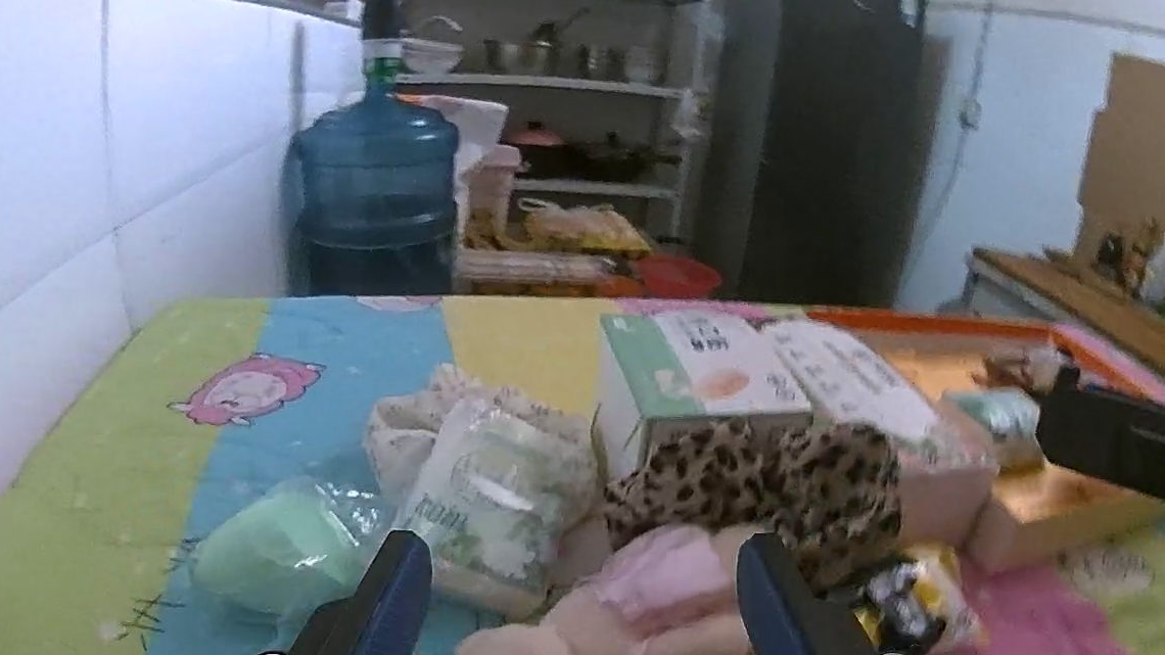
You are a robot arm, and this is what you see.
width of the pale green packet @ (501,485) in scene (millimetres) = 53
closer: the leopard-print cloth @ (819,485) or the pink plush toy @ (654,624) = pink plush toy
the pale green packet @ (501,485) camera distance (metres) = 0.217
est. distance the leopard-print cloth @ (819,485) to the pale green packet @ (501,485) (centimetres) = 10.7
